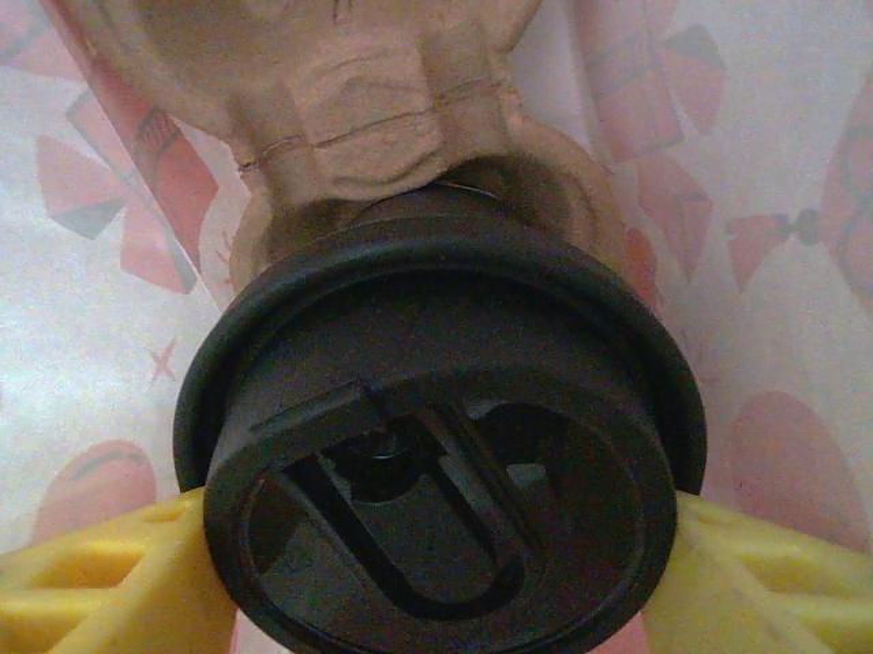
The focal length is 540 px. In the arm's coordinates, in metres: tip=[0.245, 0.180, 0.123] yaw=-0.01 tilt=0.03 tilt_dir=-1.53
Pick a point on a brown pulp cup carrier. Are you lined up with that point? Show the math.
Brown pulp cup carrier: pixel (368, 96)
Going straight down, the gripper lands at: (441, 518)
Gap right in the picture ≈ -0.017 m
Gap up in the picture ≈ 0.063 m
Picture right, in the arm's axes = (cos(yaw), sin(yaw)) = (cos(-0.01), sin(-0.01)) = (1.000, -0.010)
Picture up, in the arm's axes = (-sin(yaw), cos(yaw)) = (0.010, 1.000)
Move = gap right × picture right + gap up × picture up = -0.017 × (1.000, -0.010) + 0.063 × (0.010, 1.000) = (-0.016, 0.063) m
Goal = tip + move = (0.245, 0.180) + (-0.016, 0.063) = (0.229, 0.243) m
Distance to move = √((-0.016)² + 0.063²) = 0.065 m
Lined up (within 0.02 m)? 0.065 ≥ 0.02, so no
